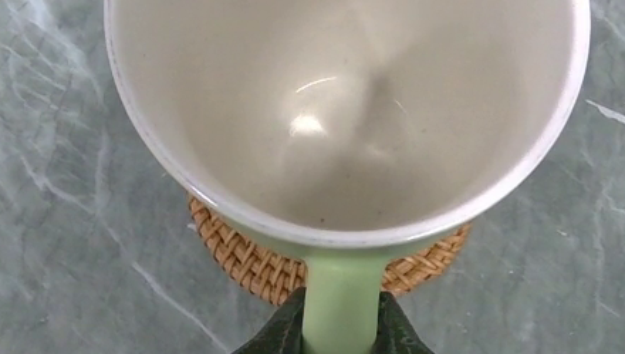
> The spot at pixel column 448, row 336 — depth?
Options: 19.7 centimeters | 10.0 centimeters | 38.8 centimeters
19.7 centimeters
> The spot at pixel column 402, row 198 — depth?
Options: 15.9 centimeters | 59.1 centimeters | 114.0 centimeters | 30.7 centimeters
15.9 centimeters
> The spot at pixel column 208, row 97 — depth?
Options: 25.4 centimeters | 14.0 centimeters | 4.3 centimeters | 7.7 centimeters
14.0 centimeters
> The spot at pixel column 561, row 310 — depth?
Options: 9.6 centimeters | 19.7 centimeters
19.7 centimeters
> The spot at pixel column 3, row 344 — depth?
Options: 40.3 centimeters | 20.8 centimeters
20.8 centimeters
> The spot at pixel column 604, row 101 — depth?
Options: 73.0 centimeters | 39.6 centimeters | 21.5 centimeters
21.5 centimeters
